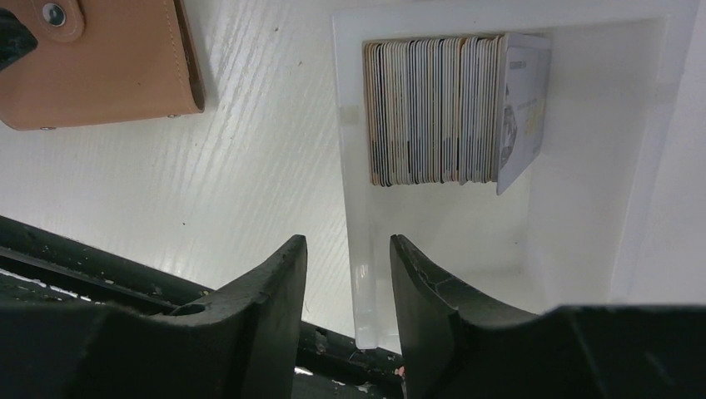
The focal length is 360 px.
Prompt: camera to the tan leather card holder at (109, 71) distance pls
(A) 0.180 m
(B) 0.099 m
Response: (A) 0.180 m

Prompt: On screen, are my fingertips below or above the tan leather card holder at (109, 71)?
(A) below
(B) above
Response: (A) below

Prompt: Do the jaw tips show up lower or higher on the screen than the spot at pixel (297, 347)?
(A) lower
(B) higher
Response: (B) higher

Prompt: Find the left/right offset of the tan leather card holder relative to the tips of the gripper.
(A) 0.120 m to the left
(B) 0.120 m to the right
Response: (A) 0.120 m to the left

